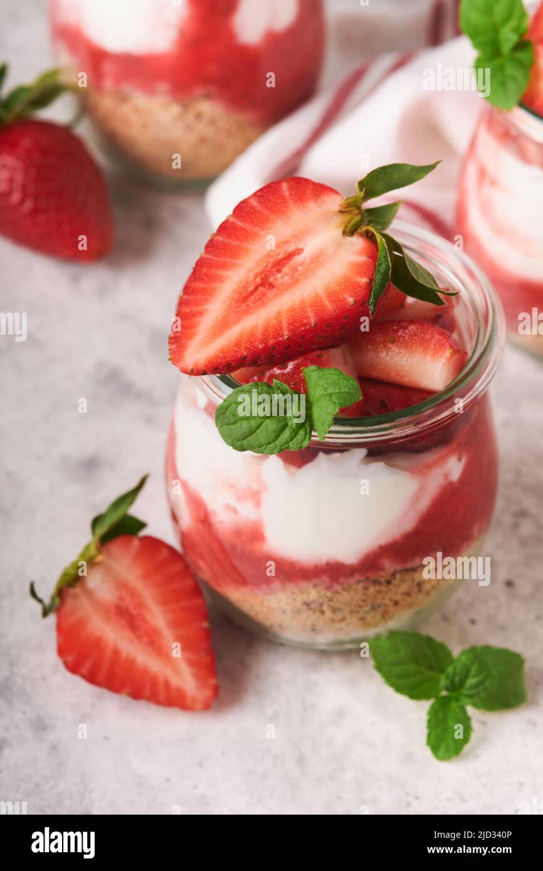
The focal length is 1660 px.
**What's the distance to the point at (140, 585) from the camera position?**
0.406 m

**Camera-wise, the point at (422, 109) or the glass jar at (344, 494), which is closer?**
the glass jar at (344, 494)

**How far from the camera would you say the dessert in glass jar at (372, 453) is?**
0.364 m

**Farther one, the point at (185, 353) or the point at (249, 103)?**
the point at (249, 103)

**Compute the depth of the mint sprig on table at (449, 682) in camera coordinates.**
0.402 m

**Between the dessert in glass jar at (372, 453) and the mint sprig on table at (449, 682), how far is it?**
0.071 m

